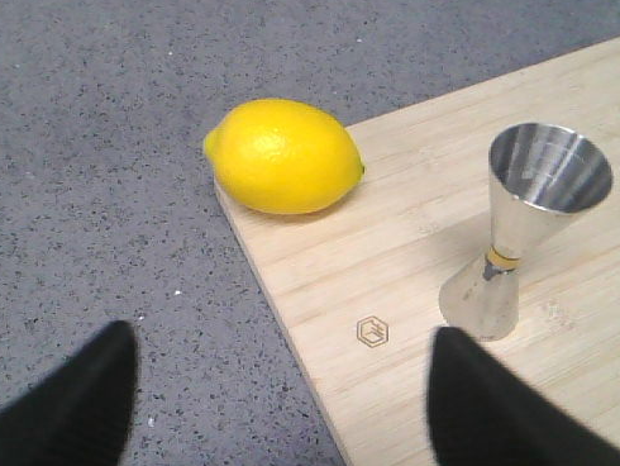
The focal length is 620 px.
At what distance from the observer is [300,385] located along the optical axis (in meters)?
0.332

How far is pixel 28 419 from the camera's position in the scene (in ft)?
0.259

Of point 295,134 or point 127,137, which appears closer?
point 295,134

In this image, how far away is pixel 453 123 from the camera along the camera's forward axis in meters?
0.420

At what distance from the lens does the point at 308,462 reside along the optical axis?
0.311 metres

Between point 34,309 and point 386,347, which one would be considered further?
point 34,309

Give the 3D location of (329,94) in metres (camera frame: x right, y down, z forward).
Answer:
(0.015, -0.103, 0.458)

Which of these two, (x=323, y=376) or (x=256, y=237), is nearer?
(x=323, y=376)

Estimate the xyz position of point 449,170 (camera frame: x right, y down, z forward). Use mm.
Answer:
(88, -40, 397)

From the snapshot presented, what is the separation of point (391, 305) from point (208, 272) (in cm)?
10.8

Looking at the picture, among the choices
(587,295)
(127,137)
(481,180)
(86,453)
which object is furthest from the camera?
(127,137)

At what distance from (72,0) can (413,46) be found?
0.286 metres

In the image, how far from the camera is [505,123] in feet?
1.382

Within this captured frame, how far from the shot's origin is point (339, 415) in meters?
0.306

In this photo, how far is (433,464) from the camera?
29.6 cm

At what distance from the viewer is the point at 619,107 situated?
0.434 meters

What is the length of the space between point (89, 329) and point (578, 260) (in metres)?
0.275

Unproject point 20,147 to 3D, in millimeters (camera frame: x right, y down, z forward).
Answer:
(-197, -58, 417)

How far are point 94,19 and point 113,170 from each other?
16.6 cm

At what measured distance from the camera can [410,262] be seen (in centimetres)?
35.6

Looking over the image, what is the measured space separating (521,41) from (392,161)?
18.8 centimetres

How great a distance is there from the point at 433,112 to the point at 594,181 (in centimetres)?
18.6

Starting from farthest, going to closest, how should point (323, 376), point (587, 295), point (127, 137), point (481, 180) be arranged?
point (127, 137)
point (481, 180)
point (587, 295)
point (323, 376)
